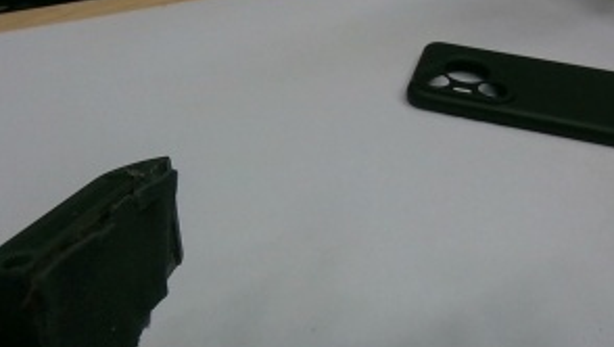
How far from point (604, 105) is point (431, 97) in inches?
4.12

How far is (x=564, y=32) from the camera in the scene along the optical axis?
0.345m

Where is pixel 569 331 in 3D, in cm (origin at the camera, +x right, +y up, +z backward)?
(9.9, -6.0, -16.2)

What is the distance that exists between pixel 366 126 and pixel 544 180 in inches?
3.99

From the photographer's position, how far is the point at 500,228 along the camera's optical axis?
200 millimetres

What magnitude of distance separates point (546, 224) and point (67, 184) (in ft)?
0.759

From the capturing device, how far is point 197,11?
38.9 cm

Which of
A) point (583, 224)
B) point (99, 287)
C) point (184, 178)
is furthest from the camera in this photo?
point (184, 178)

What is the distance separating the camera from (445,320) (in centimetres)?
16.9

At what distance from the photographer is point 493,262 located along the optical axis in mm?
187

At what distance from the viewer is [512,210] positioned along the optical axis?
208 mm

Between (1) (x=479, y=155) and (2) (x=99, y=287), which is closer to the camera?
(2) (x=99, y=287)

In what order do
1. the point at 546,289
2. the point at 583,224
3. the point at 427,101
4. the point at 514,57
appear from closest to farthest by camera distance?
the point at 546,289, the point at 583,224, the point at 427,101, the point at 514,57

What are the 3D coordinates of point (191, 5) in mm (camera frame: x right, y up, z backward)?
(-98, 145, -399)

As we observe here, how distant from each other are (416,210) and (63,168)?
0.180m

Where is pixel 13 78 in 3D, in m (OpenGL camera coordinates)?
(-0.188, 0.062, -0.314)

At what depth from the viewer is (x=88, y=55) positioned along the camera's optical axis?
0.336 m

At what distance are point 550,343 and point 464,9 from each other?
31.1 centimetres

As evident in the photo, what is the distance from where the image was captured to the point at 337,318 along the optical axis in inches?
6.84

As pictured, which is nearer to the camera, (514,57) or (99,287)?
(99,287)

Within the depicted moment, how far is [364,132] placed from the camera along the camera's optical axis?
25.8 centimetres

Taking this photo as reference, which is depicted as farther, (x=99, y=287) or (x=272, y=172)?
(x=272, y=172)

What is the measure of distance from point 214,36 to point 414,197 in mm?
216
